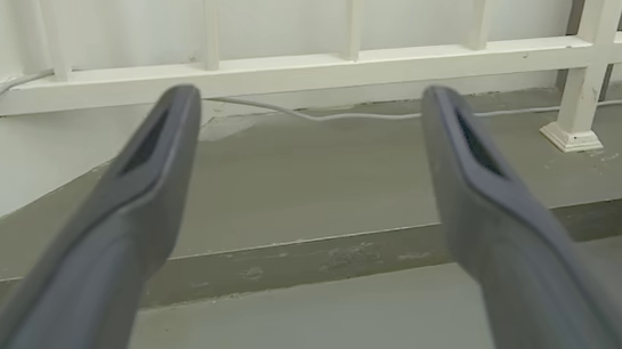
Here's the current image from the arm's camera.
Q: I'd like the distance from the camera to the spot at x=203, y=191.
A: around 0.818 m
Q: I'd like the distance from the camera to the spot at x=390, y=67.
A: around 0.767 m
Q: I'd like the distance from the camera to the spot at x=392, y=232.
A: around 0.760 m
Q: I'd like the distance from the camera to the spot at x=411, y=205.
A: around 0.801 m
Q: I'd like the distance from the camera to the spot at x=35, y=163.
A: around 0.771 m
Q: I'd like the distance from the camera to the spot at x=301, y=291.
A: around 0.769 m
